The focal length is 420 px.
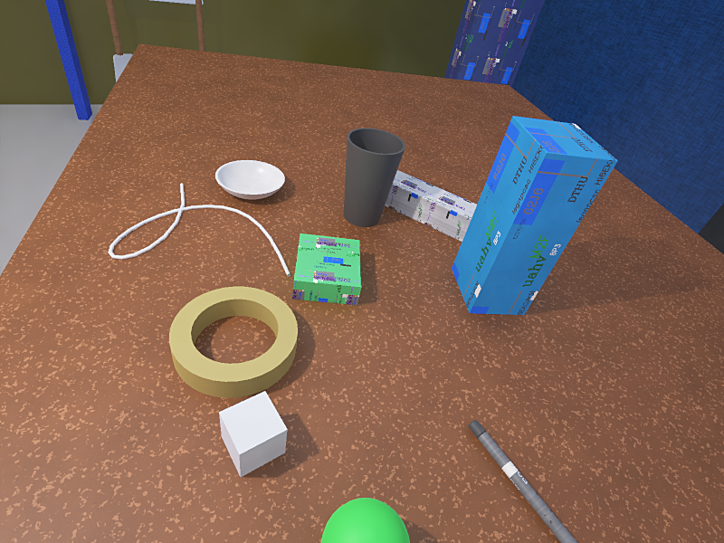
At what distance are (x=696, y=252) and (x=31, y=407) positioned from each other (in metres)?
0.875

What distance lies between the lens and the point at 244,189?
0.595 metres

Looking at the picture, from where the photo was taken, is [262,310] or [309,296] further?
[309,296]

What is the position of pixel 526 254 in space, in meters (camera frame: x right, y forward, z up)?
(0.168, 0.433, 0.017)

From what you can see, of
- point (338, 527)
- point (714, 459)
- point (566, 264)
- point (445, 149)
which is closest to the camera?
point (338, 527)

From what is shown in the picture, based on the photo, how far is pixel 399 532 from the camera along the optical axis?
0.843 ft

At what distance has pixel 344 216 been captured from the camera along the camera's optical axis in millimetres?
590

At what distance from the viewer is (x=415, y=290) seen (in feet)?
1.641

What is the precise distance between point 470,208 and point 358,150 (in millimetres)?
183

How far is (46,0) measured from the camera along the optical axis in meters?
2.049

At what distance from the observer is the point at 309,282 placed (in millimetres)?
442

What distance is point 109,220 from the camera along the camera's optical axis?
1.657 ft

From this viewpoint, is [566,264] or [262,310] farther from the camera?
[566,264]

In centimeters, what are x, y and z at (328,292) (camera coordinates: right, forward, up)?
(-3.5, 45.2, -2.3)

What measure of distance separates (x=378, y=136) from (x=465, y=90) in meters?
0.698

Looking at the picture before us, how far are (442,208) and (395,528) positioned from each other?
414mm

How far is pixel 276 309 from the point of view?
410 mm
